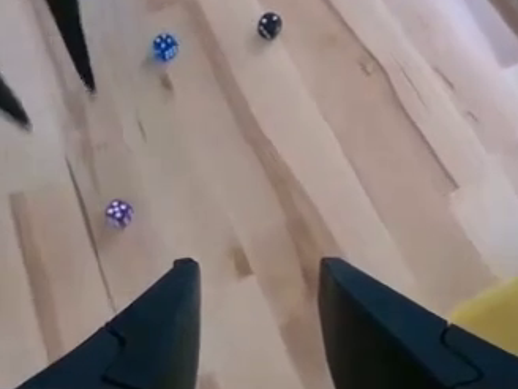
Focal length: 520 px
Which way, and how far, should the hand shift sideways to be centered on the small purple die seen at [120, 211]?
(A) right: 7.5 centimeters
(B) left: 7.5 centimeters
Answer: B
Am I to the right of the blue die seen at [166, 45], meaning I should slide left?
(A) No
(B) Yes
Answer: B
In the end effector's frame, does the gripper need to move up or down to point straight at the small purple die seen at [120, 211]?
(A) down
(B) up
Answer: A
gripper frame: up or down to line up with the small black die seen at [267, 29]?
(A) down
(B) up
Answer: B
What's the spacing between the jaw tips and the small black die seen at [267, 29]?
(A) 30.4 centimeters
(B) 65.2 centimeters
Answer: A
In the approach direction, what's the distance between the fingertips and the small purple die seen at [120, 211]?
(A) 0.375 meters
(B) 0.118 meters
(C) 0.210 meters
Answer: C
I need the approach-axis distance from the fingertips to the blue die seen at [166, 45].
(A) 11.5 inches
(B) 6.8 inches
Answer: A
